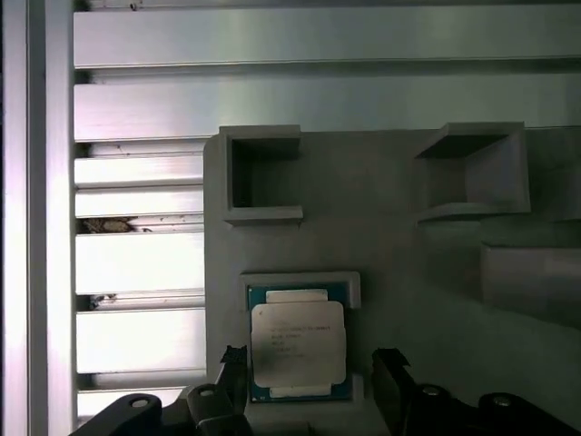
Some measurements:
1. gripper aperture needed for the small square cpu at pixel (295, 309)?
4.3 cm or so.
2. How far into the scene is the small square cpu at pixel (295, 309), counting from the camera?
It's about 16.6 cm away.
